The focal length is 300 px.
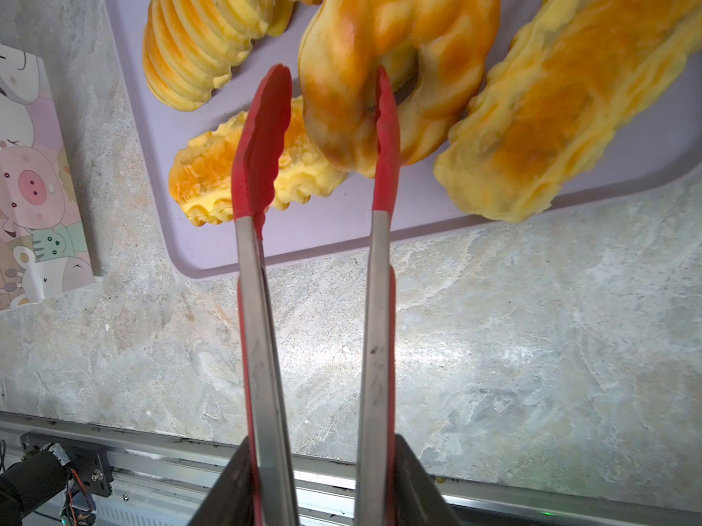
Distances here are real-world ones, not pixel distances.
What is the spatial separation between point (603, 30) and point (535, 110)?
34mm

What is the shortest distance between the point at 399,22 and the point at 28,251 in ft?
1.143

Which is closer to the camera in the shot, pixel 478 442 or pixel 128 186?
pixel 478 442

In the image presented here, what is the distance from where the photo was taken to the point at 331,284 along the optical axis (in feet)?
0.795

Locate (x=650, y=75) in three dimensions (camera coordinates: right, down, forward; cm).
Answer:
(12.5, -7.3, 14.5)

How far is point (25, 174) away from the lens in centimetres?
25.0

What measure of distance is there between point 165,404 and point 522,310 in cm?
37.0

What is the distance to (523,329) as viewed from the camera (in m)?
0.210

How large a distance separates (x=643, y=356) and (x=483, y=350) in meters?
0.086

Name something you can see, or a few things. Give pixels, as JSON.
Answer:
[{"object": "ring doughnut", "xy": [340, 91]}]

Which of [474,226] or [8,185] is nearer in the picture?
[474,226]

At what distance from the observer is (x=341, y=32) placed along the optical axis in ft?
0.431

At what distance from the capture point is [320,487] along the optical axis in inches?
10.54

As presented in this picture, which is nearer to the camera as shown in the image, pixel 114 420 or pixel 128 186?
pixel 128 186

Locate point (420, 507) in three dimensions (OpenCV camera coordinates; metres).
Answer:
(0.014, 0.048, 0.061)

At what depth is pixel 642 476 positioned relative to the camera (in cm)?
20.2

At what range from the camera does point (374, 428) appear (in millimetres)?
72

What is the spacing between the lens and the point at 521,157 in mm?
159
